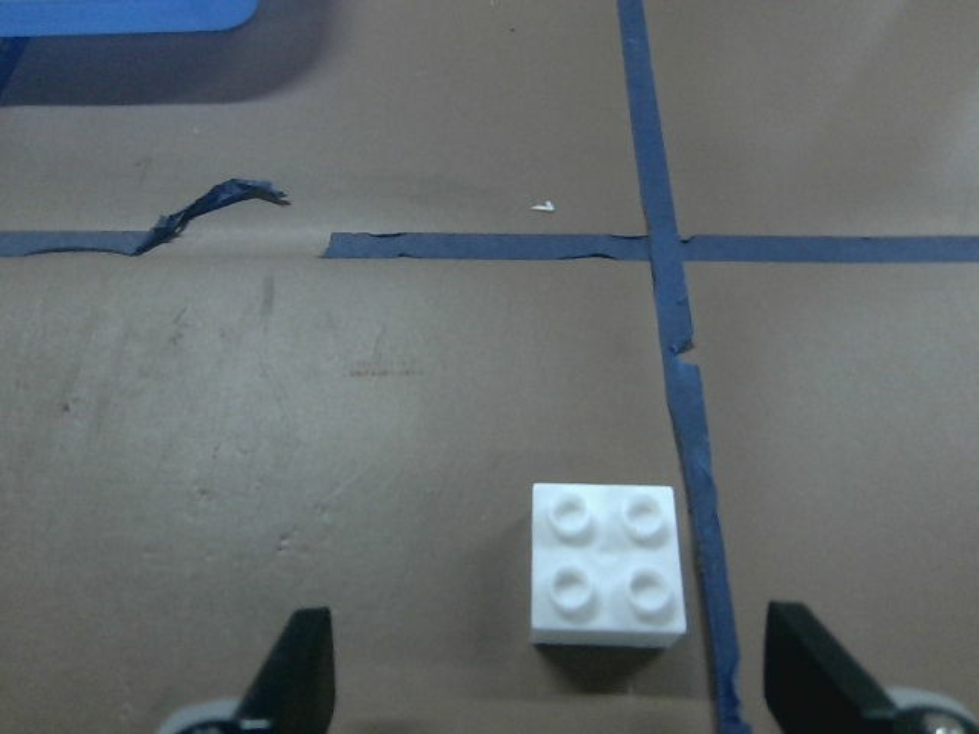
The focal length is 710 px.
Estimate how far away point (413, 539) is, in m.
0.176
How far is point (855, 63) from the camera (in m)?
0.260
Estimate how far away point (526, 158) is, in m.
0.239
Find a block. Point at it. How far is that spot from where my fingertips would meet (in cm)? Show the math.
Where the fingertips would meet: pixel (544, 623), depth ≈ 16.0 cm
Block: pixel (606, 580), depth ≈ 14.9 cm
Forward = object depth - fingertip depth = 14.9 - 16.0 = -1.1 cm
Right of the fingertips ≈ 1.2 cm
Down from the fingertips ≈ -1.3 cm
Straight-line distance = √(forward² + right² + down²) = √((-1.1)² + 1.2² + (-1.3)²) = 2.1 cm
